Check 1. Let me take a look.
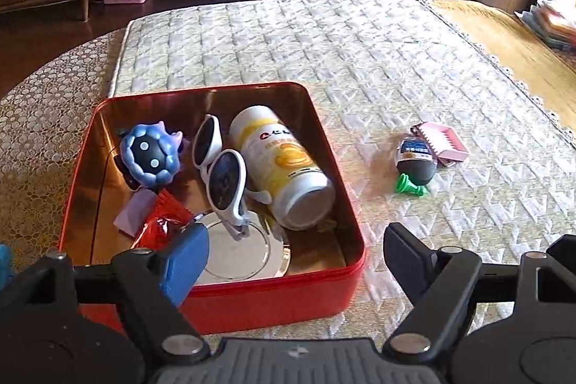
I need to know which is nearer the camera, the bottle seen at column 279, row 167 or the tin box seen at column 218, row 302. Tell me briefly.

The tin box is in front.

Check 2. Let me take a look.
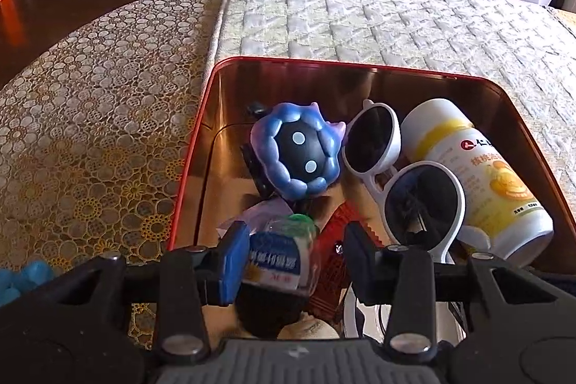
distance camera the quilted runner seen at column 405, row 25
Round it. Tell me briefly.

It's 40 cm away.

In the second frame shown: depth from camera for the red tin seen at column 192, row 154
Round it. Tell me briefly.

About 16 cm.

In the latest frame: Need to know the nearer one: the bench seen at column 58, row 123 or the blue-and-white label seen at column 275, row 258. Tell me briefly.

The blue-and-white label is nearer.

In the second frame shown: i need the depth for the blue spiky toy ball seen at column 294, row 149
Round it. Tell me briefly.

18 cm, roughly.

